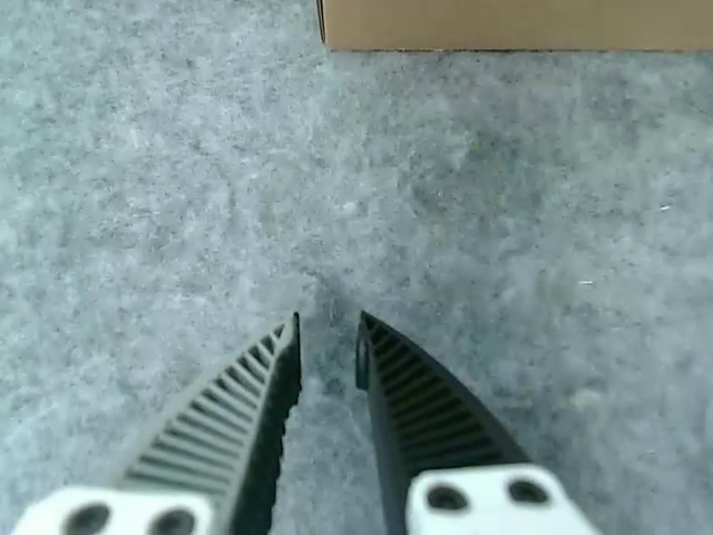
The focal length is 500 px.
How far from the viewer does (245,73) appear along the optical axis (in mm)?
198

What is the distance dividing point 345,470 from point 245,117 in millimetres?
132

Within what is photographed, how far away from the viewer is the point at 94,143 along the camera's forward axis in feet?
0.629

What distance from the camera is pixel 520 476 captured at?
0.078 metres

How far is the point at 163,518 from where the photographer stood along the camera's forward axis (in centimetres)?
7.2

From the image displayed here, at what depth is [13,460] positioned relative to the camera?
0.163 m

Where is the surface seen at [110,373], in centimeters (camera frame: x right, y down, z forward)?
(-8.2, 3.4, 16.9)

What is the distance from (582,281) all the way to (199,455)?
137 mm

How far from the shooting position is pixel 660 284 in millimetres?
171

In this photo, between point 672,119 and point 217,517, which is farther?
point 672,119

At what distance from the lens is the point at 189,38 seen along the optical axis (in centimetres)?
20.3

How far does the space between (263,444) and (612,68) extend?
18.6 centimetres

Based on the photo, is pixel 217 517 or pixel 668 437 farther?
pixel 668 437

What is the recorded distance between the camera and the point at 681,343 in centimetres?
16.6

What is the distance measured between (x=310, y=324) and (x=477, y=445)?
3.57 inches

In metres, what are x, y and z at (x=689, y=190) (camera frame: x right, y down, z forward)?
(0.119, -0.029, 0.179)

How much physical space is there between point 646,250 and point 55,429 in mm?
208

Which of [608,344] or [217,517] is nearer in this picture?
[217,517]

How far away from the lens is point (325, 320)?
17.1cm

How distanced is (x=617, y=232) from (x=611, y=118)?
44 millimetres

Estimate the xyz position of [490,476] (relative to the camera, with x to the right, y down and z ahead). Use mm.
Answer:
(21, 32, 78)
